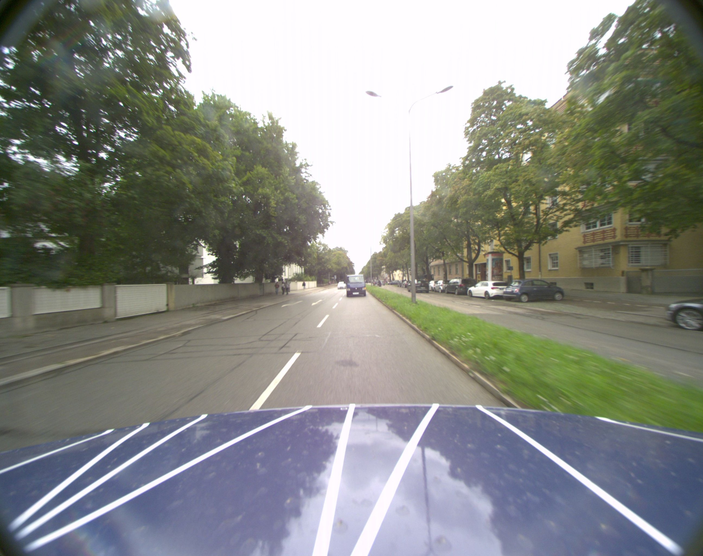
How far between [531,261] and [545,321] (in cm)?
2277

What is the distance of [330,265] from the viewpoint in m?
73.3

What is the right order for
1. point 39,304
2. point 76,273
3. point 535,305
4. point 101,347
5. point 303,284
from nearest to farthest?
1. point 101,347
2. point 39,304
3. point 76,273
4. point 535,305
5. point 303,284

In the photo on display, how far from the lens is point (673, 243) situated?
60.0 ft

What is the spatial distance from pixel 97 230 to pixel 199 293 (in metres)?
7.28

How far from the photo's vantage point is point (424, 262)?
43681 mm

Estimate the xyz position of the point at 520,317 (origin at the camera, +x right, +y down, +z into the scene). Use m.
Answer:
(7.17, 1.58, 10.56)

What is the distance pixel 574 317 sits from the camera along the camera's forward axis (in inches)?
422

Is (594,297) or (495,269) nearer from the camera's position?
(594,297)

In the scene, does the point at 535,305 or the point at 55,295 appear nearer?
the point at 55,295

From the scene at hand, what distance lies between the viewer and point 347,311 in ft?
43.3

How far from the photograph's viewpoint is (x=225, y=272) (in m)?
20.3

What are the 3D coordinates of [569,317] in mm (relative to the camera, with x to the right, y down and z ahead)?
(9428, 1588, 10735)

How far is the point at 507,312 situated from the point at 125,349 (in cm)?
1490

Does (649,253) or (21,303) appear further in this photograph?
(649,253)

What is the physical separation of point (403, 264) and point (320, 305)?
1999 inches

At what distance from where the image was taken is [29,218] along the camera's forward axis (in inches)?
303

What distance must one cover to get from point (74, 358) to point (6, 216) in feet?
18.3

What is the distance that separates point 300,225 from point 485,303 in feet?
47.0

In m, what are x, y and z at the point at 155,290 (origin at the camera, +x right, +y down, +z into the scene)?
(-10.25, 0.49, 12.81)

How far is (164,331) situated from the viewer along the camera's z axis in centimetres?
945

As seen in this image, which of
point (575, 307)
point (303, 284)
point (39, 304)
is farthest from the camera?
point (303, 284)

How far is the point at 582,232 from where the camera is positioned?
21402mm
